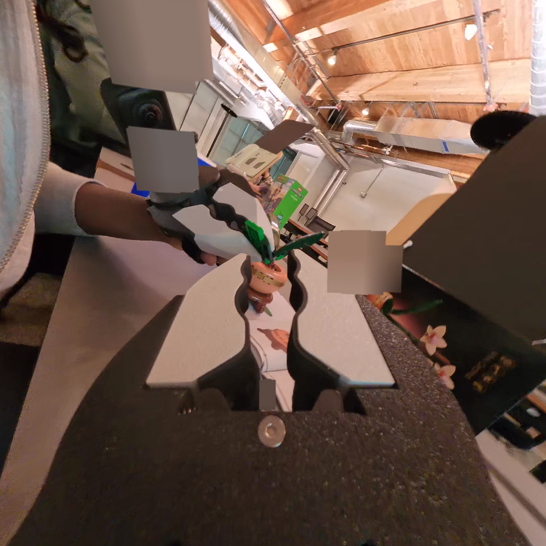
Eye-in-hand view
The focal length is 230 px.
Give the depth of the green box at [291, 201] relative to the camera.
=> 106.2 cm
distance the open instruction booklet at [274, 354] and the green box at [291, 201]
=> 89.7 cm
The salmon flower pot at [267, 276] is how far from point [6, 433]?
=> 30.1 cm
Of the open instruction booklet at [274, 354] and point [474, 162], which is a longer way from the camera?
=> Point [474, 162]
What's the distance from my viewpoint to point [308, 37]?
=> 339.6 cm
